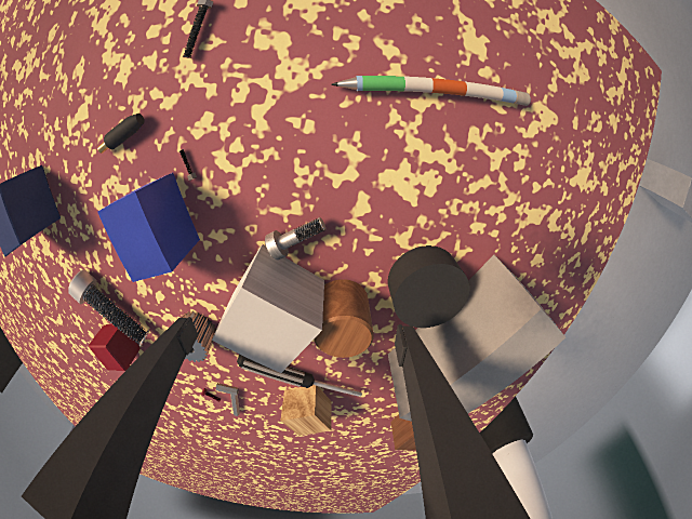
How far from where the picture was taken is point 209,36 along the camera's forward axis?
97 mm

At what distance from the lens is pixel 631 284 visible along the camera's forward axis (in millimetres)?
1340

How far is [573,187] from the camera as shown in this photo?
14.2 centimetres

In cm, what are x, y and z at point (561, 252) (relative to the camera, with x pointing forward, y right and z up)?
(16.7, 16.1, 0.5)

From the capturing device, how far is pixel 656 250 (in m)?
1.199

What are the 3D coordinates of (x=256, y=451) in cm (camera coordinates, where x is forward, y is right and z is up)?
(30.6, -12.1, -25.9)

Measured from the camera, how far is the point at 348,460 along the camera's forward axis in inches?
12.66

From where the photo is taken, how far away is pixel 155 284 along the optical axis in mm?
168

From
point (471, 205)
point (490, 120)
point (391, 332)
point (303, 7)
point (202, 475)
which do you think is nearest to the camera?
point (303, 7)

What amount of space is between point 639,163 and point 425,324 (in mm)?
226

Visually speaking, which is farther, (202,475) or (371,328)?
(202,475)

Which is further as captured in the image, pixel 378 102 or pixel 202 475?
pixel 202 475

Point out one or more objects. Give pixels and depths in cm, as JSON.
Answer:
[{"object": "gear", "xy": [203, 338], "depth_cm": 16.9}, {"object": "cube", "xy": [273, 311], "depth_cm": 12.6}, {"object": "bolt", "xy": [292, 238], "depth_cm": 14.3}, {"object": "screwdriver", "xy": [290, 376], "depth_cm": 19.9}, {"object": "cap", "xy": [427, 287], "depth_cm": 14.9}, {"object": "block", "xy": [150, 228], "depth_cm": 10.9}]

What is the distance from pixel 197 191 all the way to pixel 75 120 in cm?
11.2

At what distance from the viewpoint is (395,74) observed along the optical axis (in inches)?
4.48

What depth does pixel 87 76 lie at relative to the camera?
93 mm

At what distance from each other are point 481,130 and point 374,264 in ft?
0.323
